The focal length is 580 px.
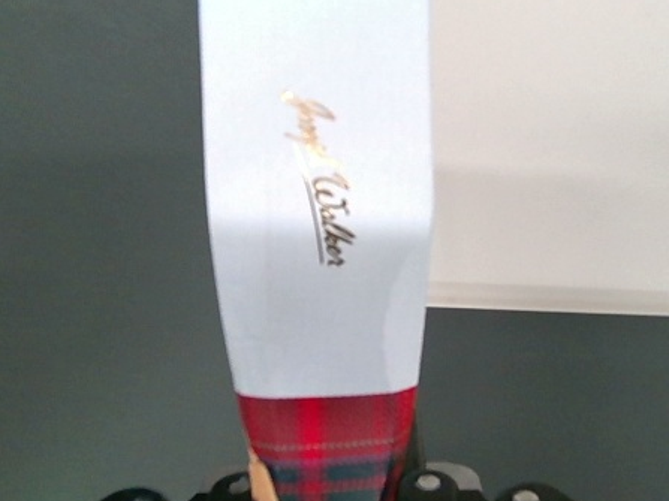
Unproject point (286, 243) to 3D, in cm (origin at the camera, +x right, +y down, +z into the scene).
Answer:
(-0.8, -0.1, 10.0)

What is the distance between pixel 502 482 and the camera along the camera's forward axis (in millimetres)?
490

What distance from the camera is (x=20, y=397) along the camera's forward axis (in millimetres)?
479

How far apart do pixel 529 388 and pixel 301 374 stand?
0.414 meters

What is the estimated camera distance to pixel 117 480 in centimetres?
49.6

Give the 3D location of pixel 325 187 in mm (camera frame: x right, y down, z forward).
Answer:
(-1, -11, 99)

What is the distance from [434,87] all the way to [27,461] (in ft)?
1.437

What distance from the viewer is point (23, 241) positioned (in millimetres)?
448

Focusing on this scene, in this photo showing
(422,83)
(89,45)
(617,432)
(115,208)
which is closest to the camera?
(422,83)

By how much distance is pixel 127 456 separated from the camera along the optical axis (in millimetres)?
491

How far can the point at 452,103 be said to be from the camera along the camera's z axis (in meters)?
0.415

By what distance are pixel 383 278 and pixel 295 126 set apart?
30 millimetres

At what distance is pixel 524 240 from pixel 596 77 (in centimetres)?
13.1

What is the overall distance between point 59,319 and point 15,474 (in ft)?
0.469

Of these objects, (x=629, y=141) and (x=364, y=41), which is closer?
(x=364, y=41)

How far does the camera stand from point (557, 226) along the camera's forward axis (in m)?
0.434

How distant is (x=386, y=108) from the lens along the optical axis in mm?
98

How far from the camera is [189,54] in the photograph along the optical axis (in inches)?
16.28

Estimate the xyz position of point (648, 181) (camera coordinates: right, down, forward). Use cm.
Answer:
(24.1, -5.3, 42.3)

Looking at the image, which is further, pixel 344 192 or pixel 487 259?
pixel 487 259

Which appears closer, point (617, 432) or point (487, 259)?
point (487, 259)

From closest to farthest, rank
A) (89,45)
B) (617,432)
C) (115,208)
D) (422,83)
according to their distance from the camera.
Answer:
(422,83)
(89,45)
(115,208)
(617,432)

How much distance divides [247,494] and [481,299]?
0.361 meters
